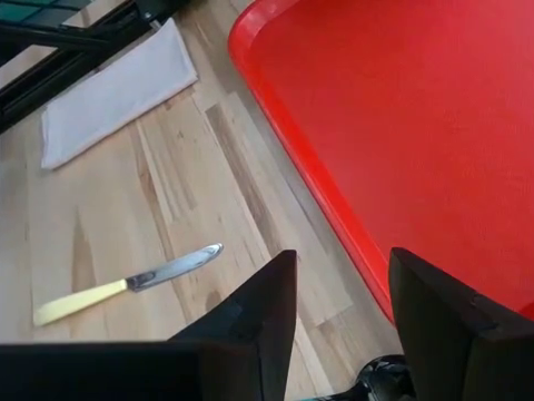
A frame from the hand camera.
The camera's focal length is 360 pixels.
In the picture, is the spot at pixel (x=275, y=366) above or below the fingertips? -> The spot at pixel (x=275, y=366) appears below the fingertips in the picture.
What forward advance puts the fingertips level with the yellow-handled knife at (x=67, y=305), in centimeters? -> Approx. 20.5 cm.
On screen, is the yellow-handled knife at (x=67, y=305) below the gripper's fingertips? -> Yes.
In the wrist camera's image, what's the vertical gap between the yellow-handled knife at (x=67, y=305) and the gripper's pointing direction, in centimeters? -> A correction of 16.9 cm down.
